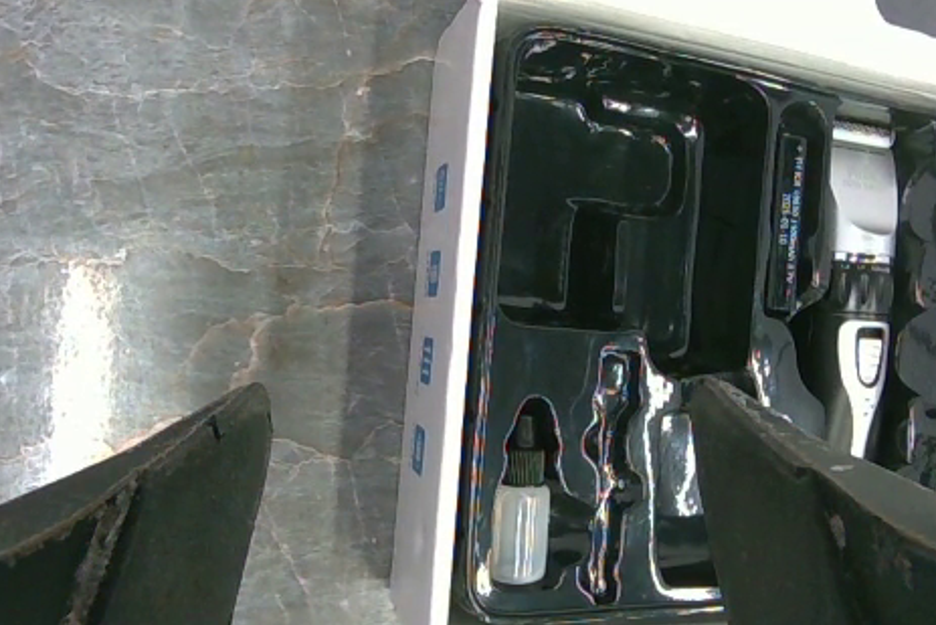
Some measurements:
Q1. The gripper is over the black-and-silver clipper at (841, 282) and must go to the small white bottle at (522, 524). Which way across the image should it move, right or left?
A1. left

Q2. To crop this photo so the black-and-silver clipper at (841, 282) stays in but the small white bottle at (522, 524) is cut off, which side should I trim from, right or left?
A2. left

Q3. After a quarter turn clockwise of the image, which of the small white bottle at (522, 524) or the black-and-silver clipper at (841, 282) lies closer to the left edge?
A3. the small white bottle

